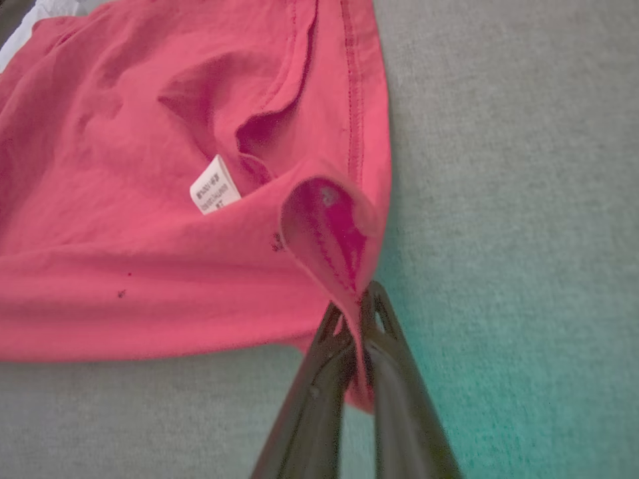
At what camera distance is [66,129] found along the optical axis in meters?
0.207

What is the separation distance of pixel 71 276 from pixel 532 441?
7.65 inches

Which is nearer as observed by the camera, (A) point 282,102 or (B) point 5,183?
(A) point 282,102

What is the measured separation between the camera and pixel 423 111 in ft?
0.461

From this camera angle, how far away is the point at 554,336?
97mm

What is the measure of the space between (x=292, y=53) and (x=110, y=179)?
113mm

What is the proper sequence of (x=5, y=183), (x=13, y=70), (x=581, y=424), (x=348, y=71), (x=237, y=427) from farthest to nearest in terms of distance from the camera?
1. (x=13, y=70)
2. (x=5, y=183)
3. (x=348, y=71)
4. (x=237, y=427)
5. (x=581, y=424)

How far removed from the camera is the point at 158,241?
13.5cm

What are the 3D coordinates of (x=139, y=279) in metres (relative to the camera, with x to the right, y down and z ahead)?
(-0.075, 0.017, 0.144)

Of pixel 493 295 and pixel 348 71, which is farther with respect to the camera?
pixel 348 71

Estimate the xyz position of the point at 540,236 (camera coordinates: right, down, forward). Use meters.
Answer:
(0.077, -0.001, 0.107)

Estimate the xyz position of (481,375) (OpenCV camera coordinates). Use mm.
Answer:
(55, 46, 103)

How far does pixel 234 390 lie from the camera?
133 millimetres

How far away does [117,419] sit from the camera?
14.9cm

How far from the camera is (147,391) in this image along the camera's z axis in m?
0.147

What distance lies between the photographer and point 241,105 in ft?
0.550

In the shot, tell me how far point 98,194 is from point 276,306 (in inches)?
4.77

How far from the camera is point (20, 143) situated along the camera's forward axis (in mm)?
212

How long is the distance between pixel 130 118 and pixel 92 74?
0.181ft

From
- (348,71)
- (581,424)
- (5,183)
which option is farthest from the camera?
(5,183)

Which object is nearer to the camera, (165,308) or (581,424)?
(581,424)

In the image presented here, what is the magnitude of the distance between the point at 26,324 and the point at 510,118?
0.233m

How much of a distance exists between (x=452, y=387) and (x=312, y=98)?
13.6cm
